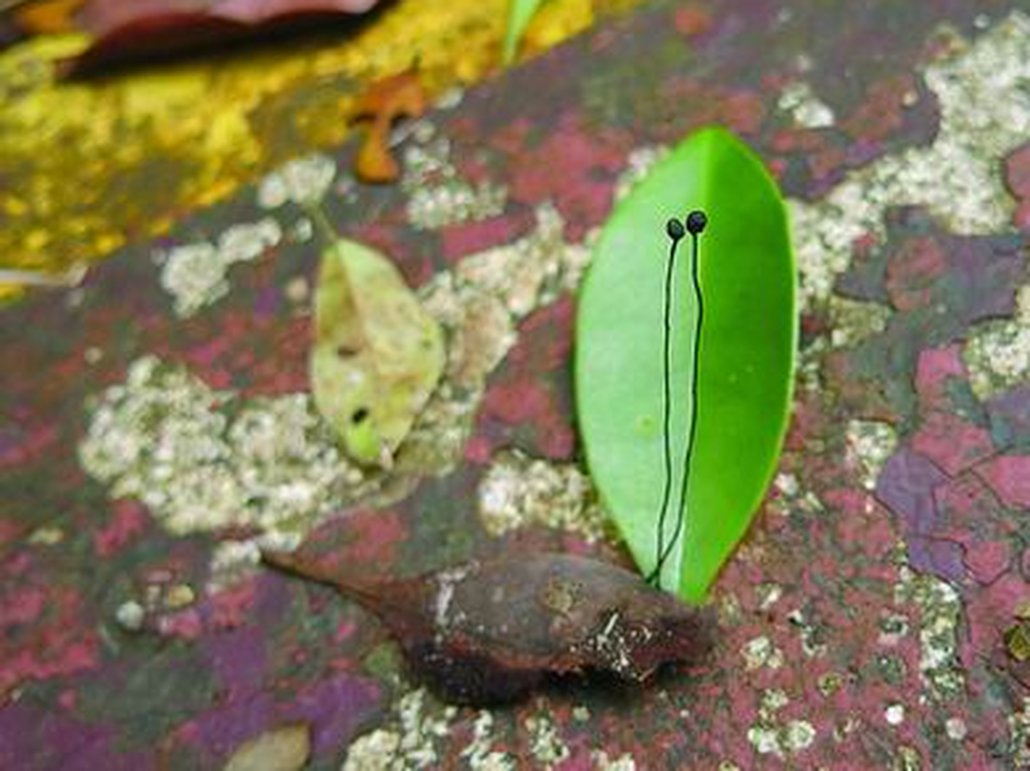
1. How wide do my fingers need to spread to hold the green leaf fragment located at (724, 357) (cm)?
approximately 2.4 cm
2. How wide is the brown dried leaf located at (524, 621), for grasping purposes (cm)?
approximately 1.4 cm
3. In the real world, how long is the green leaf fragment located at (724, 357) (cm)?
approximately 5.0 cm
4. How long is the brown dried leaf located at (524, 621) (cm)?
approximately 4.6 cm
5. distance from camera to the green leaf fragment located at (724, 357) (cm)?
approximately 22.1 cm
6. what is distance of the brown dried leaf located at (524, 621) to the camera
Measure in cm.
approximately 21.0 cm
